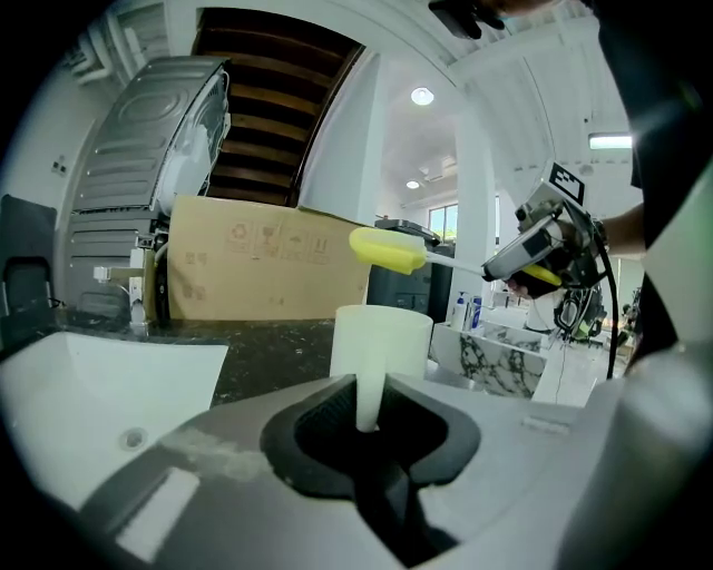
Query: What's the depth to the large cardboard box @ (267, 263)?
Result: 13.4 in
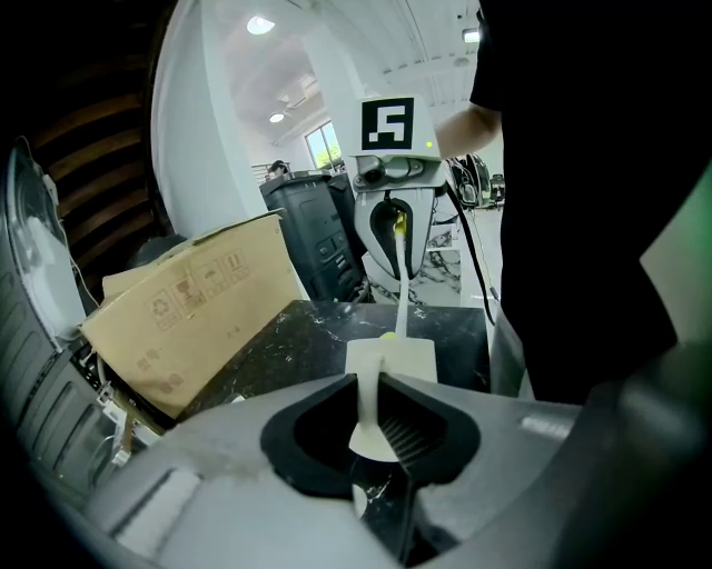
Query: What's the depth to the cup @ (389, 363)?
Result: 4.8 in
